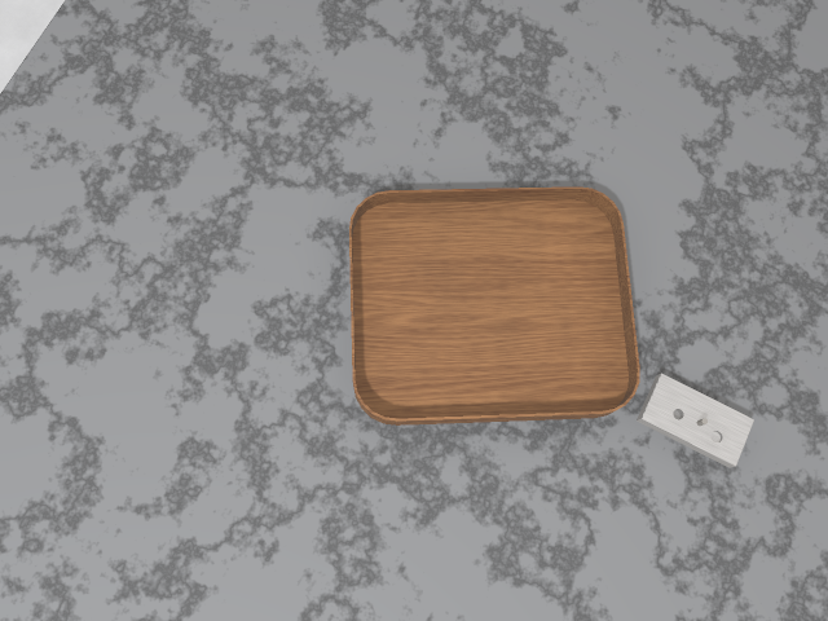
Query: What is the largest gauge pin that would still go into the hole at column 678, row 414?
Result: 0.8 centimetres
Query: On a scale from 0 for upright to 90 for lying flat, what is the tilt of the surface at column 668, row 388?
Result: 90°
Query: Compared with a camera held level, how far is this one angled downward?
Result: 75°
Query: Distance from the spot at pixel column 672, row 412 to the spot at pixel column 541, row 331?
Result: 10.8 centimetres
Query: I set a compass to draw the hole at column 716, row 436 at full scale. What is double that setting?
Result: 0.9 centimetres
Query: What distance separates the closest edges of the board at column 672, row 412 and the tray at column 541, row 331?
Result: 1.3 centimetres
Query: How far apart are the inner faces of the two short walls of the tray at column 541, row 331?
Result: 19.9 centimetres
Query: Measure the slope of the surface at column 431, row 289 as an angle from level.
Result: 0°
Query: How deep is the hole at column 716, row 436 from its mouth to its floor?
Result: 0.4 centimetres
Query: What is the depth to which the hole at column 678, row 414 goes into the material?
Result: 0.7 centimetres
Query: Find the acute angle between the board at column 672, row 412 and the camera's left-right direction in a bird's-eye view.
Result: 27°
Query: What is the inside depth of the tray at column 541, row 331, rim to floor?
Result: 2.1 centimetres
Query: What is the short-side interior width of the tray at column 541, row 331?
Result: 16.7 centimetres
